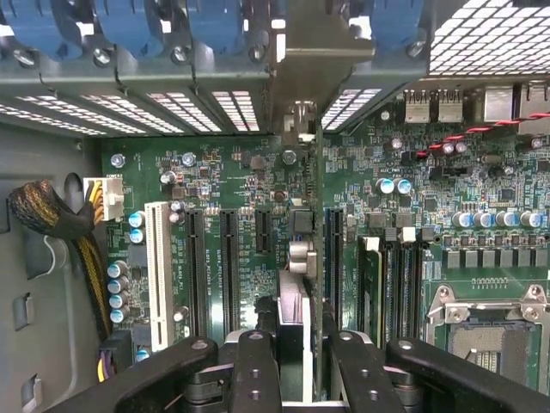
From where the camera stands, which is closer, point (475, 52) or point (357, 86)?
point (357, 86)

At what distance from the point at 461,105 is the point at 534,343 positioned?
0.152m

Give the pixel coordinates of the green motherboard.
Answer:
(224,164)

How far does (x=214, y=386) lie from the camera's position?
9.6 centimetres

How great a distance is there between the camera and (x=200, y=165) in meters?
0.197

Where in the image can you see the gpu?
[294, 301]

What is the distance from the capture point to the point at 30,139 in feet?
0.488

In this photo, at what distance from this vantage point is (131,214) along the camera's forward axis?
0.199 meters

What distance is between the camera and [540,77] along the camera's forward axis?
0.517 ft

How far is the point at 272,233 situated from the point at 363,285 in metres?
0.061

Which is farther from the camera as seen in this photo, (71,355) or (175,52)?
(71,355)

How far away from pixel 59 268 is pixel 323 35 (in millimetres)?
166

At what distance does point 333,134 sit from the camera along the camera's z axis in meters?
0.196

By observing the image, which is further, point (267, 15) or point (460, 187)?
point (460, 187)

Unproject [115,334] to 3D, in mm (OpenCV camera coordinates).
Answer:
(-94, 73, 199)

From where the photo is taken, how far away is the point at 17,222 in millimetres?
142

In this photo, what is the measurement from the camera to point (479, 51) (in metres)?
0.125

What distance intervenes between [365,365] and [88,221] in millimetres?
131

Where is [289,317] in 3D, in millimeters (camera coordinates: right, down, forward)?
(5, 38, 121)
